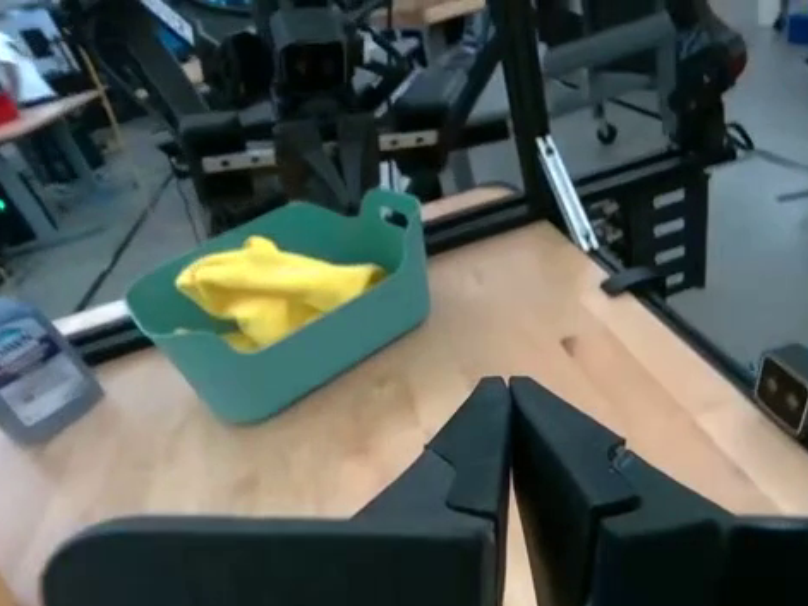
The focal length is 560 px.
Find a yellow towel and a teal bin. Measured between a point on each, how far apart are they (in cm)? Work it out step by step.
Yellow towel: pixel (259, 285), depth ≈ 52.5 cm
Teal bin: pixel (247, 385), depth ≈ 48.8 cm
Gap across the image ≈ 8.9 cm
Depth gap = 52.5 − 48.8 = 3.7 cm
Straight-line distance = √(gap across the image² + depth gap²) = √(8.9² + 3.7²) = 9.6 cm
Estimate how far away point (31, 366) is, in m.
0.559
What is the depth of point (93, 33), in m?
0.560
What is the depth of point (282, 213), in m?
0.630
